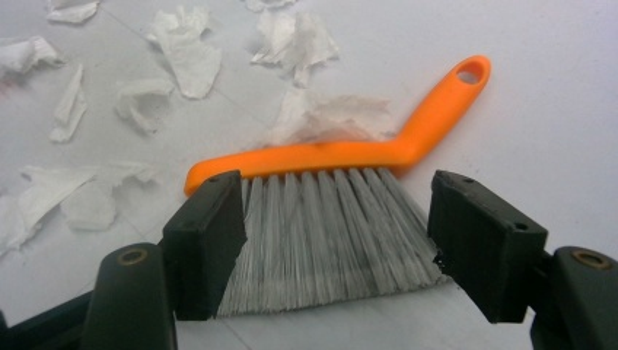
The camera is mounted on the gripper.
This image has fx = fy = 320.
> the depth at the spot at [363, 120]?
Roughly 7.3 inches
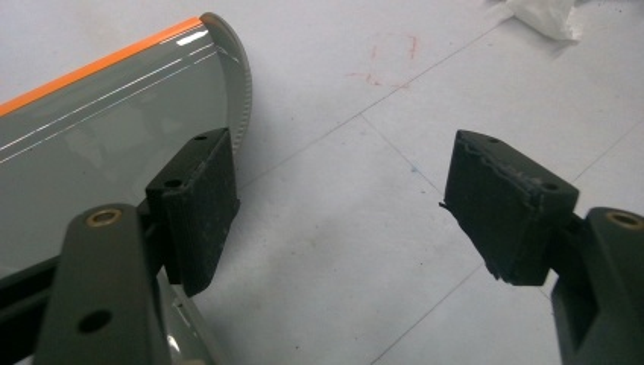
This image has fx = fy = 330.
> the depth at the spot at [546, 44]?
Roughly 7.7 inches
